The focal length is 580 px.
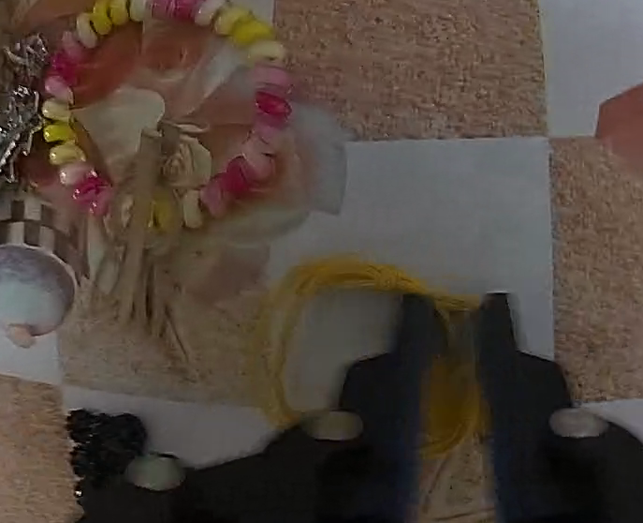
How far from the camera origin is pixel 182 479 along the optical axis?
79 millimetres

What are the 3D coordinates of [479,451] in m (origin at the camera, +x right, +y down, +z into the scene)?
(0.035, 0.046, 0.128)

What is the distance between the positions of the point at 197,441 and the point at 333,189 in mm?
74

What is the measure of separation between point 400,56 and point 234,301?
7.0 centimetres

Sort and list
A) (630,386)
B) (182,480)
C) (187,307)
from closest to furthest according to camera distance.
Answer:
(182,480) → (630,386) → (187,307)

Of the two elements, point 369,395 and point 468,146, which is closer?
point 369,395

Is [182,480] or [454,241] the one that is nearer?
[182,480]

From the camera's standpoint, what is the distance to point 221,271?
0.140 m

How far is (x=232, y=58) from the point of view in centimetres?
13.7

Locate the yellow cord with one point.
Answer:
(325, 280)

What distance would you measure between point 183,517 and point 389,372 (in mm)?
42

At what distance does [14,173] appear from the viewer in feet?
0.499

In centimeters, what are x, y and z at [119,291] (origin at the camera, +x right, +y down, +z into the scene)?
(-5.4, 0.9, 14.6)

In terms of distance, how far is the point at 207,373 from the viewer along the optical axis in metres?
0.142

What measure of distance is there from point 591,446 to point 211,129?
11.0 centimetres

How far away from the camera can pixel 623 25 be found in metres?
0.116

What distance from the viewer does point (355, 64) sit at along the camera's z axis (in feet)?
0.428

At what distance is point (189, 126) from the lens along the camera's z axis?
140 millimetres
